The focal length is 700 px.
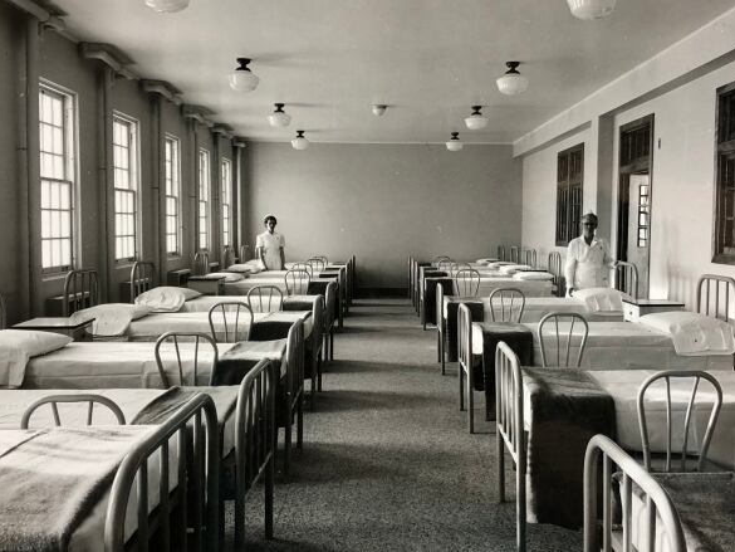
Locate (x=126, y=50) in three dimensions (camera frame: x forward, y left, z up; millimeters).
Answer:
(7062, 2397, 2237)

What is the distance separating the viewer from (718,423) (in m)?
3.03

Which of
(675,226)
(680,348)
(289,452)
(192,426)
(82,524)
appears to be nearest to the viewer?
(82,524)

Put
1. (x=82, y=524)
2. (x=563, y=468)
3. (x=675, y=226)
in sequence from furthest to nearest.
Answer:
(x=675, y=226), (x=563, y=468), (x=82, y=524)

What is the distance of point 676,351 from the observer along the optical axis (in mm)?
4844

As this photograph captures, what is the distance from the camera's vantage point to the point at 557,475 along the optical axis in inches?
114

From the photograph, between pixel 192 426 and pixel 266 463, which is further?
pixel 266 463

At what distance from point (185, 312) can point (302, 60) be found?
284 cm

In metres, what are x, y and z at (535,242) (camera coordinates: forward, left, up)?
(12.90, -3.11, 0.63)

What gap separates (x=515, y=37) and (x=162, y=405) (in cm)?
484

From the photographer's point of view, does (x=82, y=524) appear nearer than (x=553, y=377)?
Yes

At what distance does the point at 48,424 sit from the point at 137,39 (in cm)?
472

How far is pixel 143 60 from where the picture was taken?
7451mm

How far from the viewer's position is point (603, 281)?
24.2 feet

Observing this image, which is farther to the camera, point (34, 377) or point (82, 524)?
point (34, 377)

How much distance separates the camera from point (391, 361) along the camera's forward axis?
725 cm

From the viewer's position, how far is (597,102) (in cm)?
883

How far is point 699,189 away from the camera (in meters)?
6.53

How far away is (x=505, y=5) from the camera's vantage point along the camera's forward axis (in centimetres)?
539

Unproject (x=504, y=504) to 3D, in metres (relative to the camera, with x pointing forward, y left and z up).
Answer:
(3.50, -0.69, -1.14)

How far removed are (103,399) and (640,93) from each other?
22.1 ft

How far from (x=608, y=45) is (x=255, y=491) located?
5.24 metres

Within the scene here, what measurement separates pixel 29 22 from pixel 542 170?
9088mm
